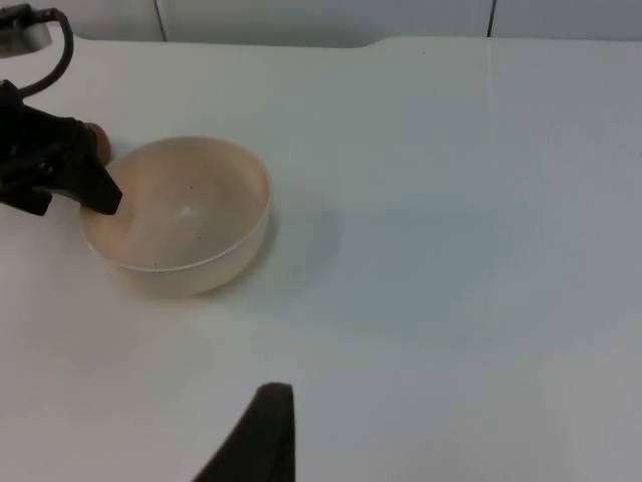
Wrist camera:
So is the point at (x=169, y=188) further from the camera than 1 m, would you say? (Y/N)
N.
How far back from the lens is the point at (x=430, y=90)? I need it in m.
0.655 m.
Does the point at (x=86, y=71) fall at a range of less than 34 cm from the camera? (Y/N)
N.
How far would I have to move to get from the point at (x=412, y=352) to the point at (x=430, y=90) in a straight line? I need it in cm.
33.0 cm.
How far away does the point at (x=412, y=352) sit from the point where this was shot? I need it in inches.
17.5 in.
